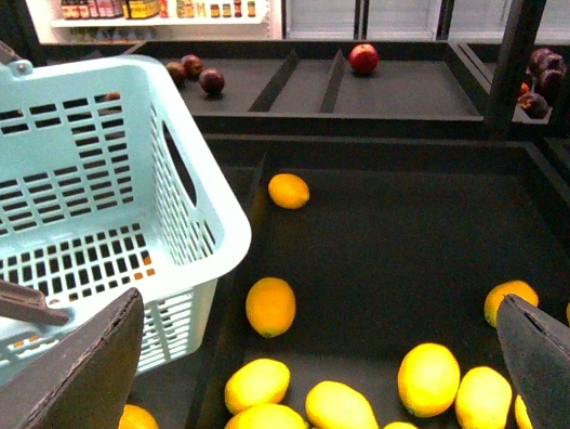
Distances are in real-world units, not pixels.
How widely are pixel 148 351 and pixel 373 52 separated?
1.361 metres

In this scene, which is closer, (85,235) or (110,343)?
(110,343)

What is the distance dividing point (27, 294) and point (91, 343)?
0.163 m

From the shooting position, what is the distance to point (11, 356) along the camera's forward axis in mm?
248

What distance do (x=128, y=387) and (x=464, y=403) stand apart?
48.2 centimetres

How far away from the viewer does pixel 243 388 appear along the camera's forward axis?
493 mm

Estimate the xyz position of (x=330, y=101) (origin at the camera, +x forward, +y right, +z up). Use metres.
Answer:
(1.199, 0.127, 0.316)

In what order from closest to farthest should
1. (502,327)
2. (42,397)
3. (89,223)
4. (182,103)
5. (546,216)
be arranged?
(42,397) → (502,327) → (182,103) → (89,223) → (546,216)

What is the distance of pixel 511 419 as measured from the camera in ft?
1.601

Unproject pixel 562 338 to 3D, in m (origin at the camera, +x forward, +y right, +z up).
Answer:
(0.082, 0.053, -0.024)

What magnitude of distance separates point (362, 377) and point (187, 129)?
1.225 feet

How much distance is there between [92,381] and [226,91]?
53.77 inches

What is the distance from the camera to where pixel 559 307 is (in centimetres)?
63.0

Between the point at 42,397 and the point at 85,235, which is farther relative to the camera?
the point at 85,235

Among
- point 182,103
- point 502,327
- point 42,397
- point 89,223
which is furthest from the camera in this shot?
point 89,223

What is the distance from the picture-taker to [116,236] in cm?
50.7

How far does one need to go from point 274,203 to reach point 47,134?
0.492 metres

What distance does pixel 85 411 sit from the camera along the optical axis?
76 mm

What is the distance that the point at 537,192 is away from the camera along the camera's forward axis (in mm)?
831

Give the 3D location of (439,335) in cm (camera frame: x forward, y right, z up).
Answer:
(58.9, 21.2, -16.5)

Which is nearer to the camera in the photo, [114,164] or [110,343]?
[110,343]

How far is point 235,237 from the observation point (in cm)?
27.1

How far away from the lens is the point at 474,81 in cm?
123.3
